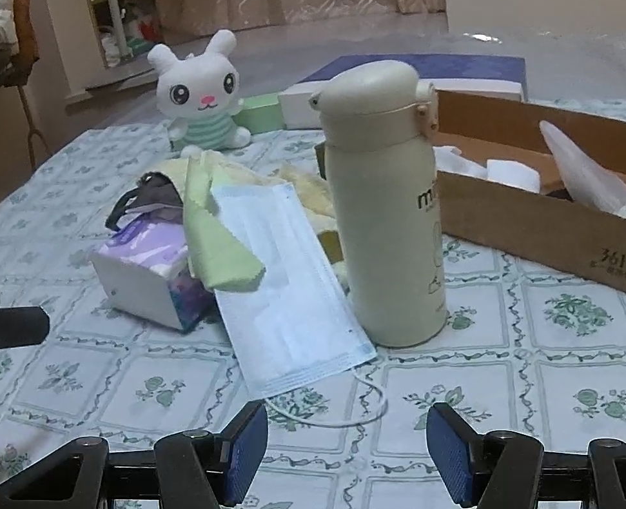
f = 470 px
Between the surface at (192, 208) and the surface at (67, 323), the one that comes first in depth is the surface at (192, 208).
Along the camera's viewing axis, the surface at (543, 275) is 14 in out.
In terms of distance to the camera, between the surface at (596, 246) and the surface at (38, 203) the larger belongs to the surface at (38, 203).
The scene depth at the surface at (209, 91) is 25 in.
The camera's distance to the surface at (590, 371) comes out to 11 in.
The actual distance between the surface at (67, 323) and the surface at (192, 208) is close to 7 in.
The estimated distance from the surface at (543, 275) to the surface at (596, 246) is 2 in.
